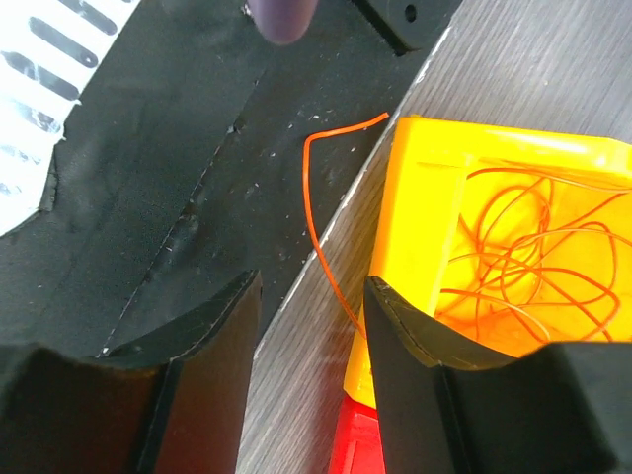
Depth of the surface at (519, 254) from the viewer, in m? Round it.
0.24 m.
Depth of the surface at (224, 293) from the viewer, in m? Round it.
0.12 m.
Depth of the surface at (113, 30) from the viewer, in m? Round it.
0.11 m.
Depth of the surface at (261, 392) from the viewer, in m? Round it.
0.18 m.
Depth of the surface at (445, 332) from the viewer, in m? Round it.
0.09 m.
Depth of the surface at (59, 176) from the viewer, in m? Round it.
0.12 m.
